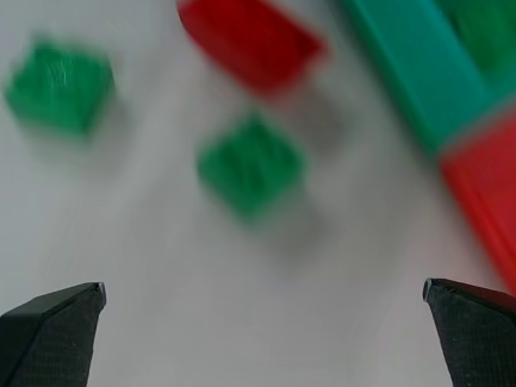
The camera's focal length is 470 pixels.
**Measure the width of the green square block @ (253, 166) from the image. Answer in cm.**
3.5 centimetres

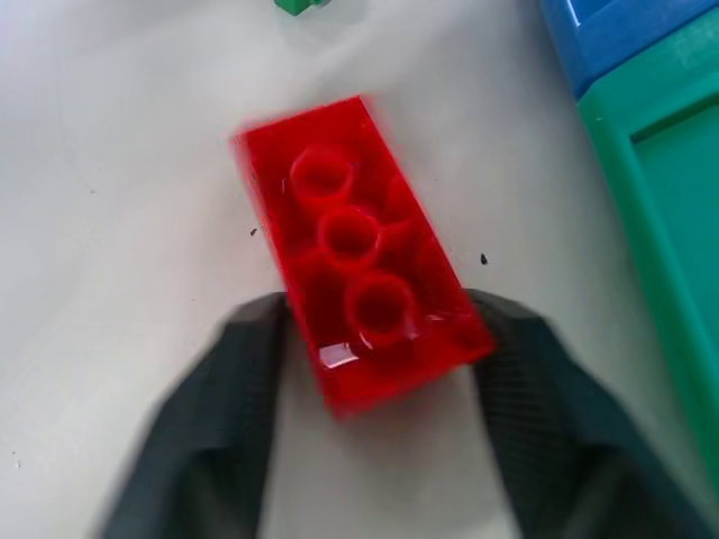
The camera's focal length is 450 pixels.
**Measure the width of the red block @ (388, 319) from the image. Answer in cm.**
3.0 centimetres

